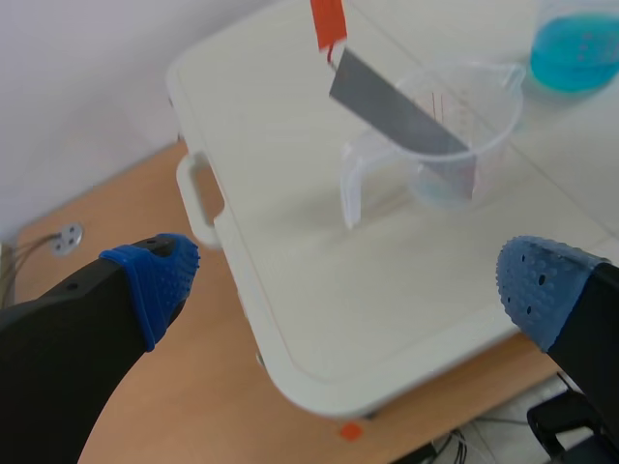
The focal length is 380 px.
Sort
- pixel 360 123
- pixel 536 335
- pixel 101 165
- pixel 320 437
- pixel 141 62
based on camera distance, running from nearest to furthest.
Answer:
pixel 536 335 → pixel 360 123 → pixel 320 437 → pixel 141 62 → pixel 101 165

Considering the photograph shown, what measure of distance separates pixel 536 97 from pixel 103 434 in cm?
68.3

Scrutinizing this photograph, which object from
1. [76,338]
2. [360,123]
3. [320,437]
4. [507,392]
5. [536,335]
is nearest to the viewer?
[76,338]

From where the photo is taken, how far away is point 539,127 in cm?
33.0

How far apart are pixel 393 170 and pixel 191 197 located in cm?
21.9

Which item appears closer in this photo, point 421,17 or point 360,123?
point 360,123

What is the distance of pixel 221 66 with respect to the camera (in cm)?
50.8

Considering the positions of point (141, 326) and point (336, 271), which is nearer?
point (141, 326)

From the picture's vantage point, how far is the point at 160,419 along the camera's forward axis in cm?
53.3

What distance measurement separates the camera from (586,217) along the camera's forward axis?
0.282 m

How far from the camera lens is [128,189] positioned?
2.568 ft

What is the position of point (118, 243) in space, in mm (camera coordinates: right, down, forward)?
(-367, 7, 715)

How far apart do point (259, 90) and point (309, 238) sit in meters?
0.227

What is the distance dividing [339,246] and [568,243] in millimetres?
172

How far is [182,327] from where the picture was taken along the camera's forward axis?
0.591m

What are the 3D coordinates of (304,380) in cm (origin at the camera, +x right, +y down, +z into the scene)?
(-0.6, 10.5, 28.3)

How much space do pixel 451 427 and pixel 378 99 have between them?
0.374 meters

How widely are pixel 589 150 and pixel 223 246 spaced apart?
0.324 meters

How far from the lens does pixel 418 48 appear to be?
42.1 centimetres

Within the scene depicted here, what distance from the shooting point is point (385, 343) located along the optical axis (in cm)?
28.0

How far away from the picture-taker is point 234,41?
0.531 m

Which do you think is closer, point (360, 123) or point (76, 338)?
point (76, 338)

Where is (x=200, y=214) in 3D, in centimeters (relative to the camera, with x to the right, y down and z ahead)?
(-11.8, -2.7, 40.3)
